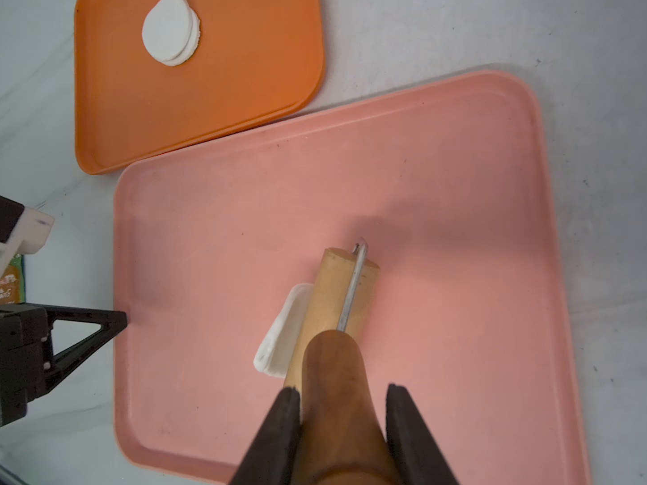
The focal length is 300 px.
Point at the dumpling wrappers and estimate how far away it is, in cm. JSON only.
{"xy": [170, 29], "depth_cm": 29.7}
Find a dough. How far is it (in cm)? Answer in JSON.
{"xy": [284, 330], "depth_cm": 20.1}
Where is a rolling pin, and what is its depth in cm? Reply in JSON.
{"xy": [336, 297], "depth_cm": 17.0}
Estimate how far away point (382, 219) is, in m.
0.222
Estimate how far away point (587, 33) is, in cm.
18.7
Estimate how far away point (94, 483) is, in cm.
30.4
